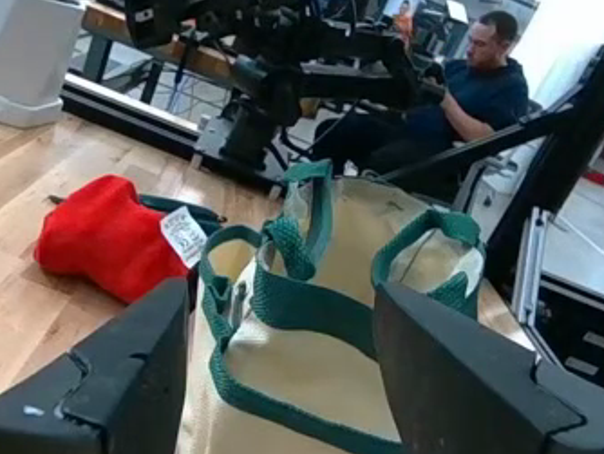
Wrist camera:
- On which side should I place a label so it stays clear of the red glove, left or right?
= right
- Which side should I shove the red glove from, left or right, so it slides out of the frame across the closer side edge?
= right
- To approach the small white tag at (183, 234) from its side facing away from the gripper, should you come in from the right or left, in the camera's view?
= left
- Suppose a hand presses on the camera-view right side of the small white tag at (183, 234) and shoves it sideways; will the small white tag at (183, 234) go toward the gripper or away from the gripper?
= away from the gripper
